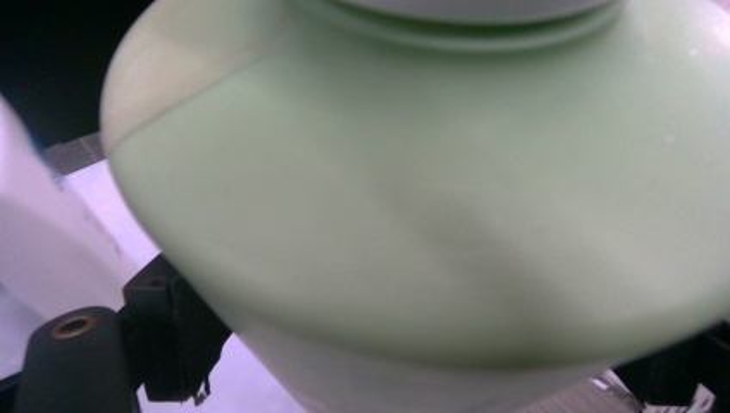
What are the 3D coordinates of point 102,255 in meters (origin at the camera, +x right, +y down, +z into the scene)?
(-0.155, 0.029, 0.220)

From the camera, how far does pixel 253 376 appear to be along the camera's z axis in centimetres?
28.0

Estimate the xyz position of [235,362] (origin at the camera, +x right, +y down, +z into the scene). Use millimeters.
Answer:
(-99, 120, 286)

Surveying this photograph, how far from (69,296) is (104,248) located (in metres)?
0.032

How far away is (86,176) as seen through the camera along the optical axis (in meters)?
0.397

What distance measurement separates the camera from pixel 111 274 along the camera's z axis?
22.9 centimetres

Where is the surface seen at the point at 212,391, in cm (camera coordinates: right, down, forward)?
(-11.1, 13.6, 27.3)

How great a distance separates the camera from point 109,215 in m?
0.367

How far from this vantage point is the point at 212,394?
27.1cm

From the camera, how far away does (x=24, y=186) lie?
16.7 cm

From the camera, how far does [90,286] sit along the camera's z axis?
220 millimetres

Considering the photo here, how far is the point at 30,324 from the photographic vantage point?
0.296 m

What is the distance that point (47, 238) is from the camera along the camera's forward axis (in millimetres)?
184

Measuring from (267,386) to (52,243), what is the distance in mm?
168

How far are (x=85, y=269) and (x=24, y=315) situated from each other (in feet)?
0.511
